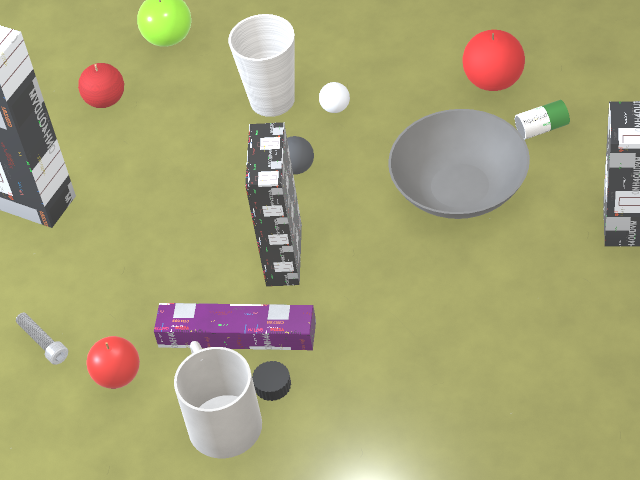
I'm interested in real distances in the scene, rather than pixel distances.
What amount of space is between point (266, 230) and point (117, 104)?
1.323 ft

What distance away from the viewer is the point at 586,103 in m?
2.05

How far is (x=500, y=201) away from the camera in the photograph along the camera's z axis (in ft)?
6.21

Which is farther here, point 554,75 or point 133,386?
point 554,75

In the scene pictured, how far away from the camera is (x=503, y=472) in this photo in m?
1.72

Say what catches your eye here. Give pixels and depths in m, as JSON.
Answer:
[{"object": "cup", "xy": [265, 62], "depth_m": 1.997}, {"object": "cap", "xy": [271, 380], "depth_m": 1.806}]

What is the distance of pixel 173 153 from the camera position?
6.778 feet

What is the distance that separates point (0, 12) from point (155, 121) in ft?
1.09

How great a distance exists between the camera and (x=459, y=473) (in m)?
1.73

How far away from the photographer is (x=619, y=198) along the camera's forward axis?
183.1cm

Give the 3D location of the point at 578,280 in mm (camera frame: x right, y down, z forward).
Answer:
(302, 47, 1873)

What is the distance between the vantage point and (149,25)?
2.15 metres

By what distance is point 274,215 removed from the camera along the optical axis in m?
1.81

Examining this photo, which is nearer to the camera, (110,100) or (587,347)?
(587,347)

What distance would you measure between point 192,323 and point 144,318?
8.1 cm

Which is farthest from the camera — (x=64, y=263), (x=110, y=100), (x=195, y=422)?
(x=110, y=100)

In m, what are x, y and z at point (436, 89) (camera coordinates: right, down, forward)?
(0.152, -0.196, 2.091)

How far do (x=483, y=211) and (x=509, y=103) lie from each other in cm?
22.6
